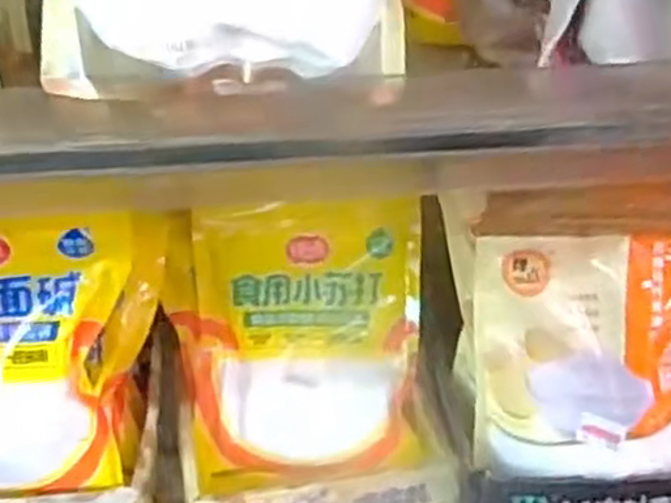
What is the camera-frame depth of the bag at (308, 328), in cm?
55.3
